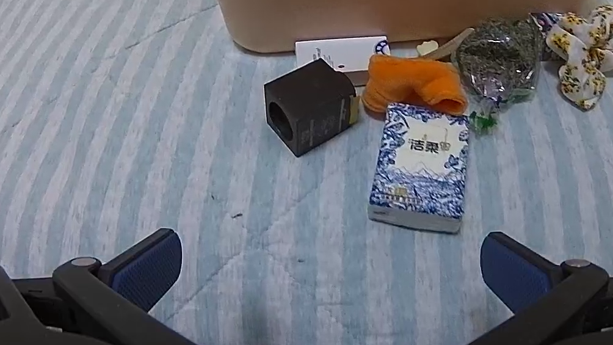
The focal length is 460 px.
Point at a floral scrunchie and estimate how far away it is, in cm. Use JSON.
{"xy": [585, 56], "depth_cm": 25.7}
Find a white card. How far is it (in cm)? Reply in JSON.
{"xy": [342, 47], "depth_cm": 28.3}
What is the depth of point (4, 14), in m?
0.349
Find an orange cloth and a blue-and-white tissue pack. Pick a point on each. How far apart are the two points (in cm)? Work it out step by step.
Orange cloth: pixel (414, 87), depth ≈ 24.0 cm
Blue-and-white tissue pack: pixel (421, 175), depth ≈ 21.9 cm
Difference in the image plane ≈ 4.4 cm
Depth difference = 24.0 − 21.9 = 2.1 cm
Distance = √(difference in the image plane² + depth difference²) = √(4.4² + 2.1²) = 4.9 cm
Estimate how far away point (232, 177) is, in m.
0.242
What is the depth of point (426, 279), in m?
0.210
